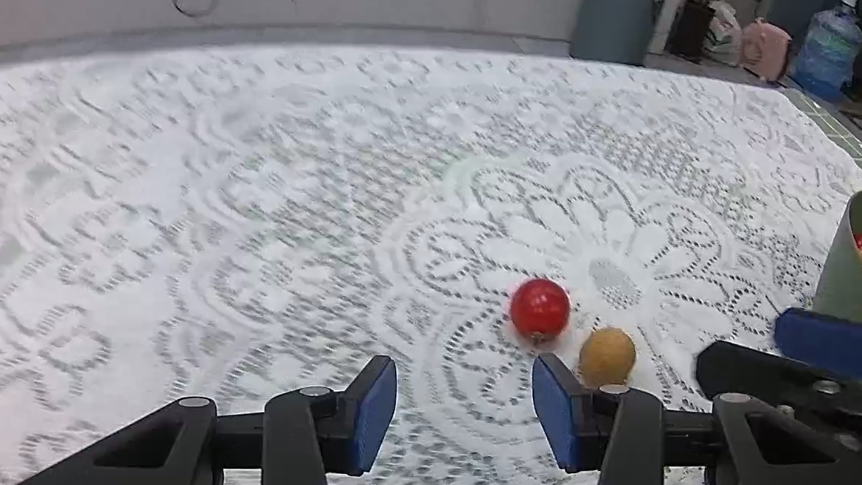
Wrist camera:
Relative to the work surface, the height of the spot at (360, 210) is 0.0 in.
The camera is 7.8 in above the work surface.
